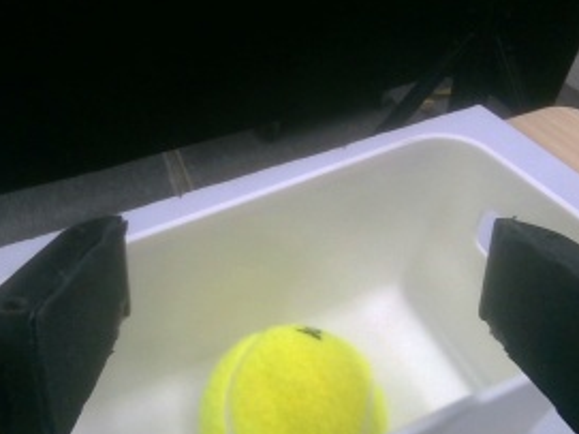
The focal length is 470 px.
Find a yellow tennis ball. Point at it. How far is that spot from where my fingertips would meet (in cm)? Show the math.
Where the fingertips would meet: at (298, 236), depth ≈ 11.2 cm
Yellow tennis ball: at (291, 407), depth ≈ 14.5 cm
Forward = object depth - fingertip depth = 14.5 - 11.2 = 3.3 cm
Right of the fingertips ≈ 0.0 cm
Down from the fingertips ≈ 5.6 cm
Total distance = √(forward² + right² + down²) = √(3.3² + 0.0² + 5.6²) = 6.5 cm
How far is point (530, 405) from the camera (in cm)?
14.3
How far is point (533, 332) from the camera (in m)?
0.08
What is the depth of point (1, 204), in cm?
133.5
